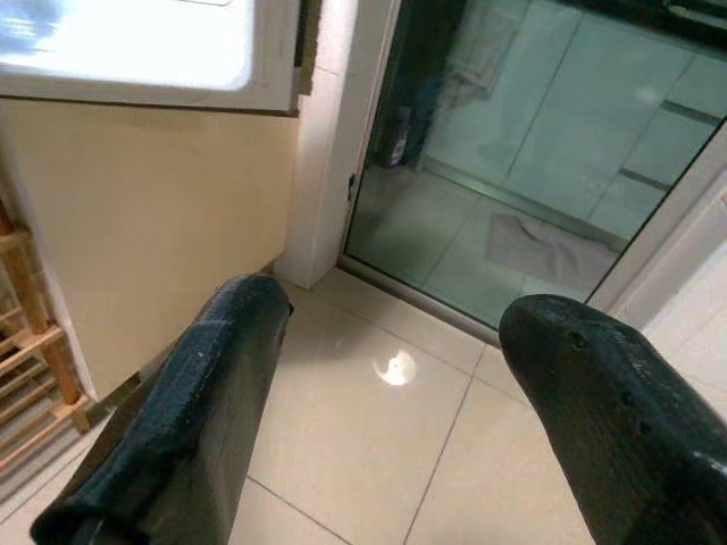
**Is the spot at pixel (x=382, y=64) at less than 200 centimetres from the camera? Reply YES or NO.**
YES

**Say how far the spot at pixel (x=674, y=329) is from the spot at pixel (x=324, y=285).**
72.3 centimetres

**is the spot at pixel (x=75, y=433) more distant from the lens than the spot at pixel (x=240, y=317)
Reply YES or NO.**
YES

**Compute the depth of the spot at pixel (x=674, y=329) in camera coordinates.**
80.4 centimetres

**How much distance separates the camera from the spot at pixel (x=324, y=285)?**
113.6 centimetres

